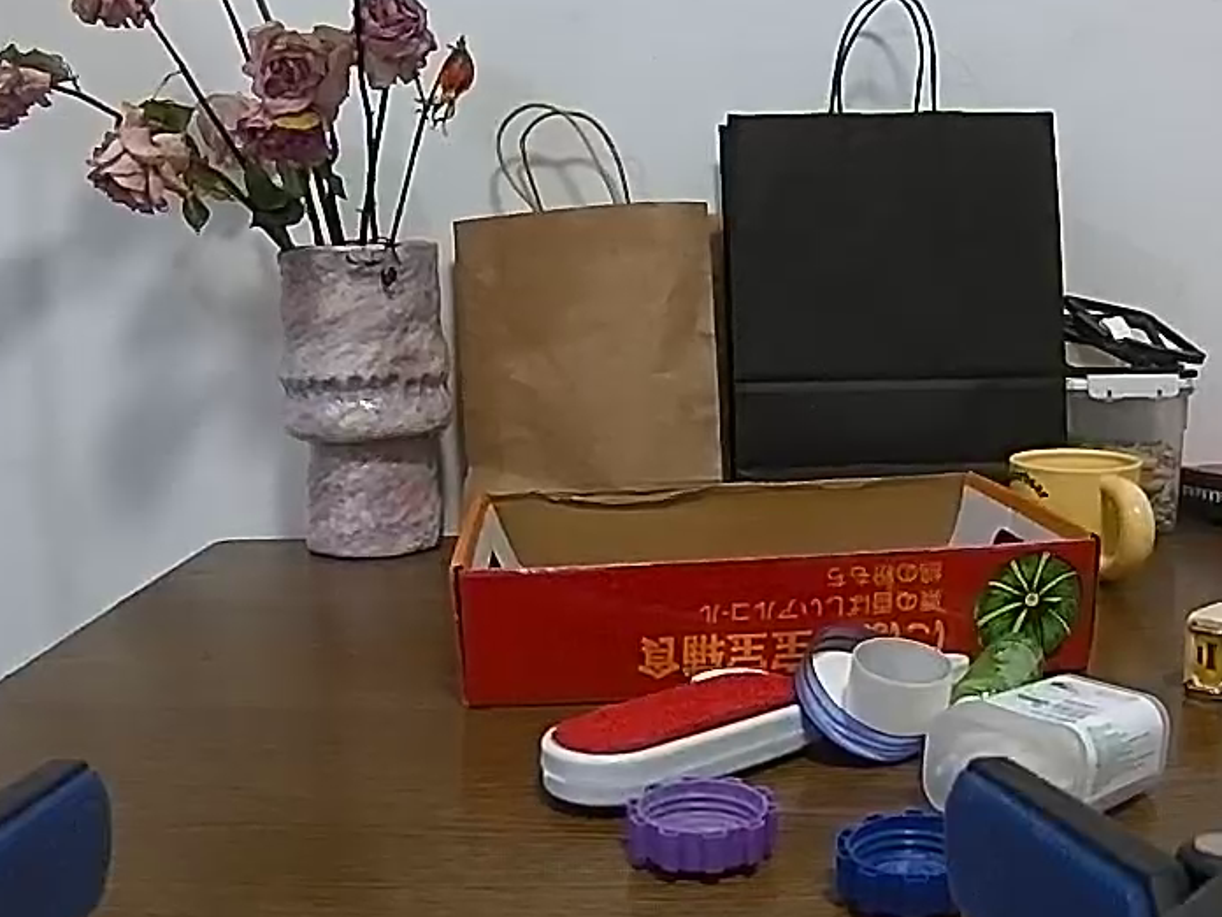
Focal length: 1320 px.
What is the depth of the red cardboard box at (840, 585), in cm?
66.8
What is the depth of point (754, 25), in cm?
103.0
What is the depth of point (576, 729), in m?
0.523
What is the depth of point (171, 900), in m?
0.439
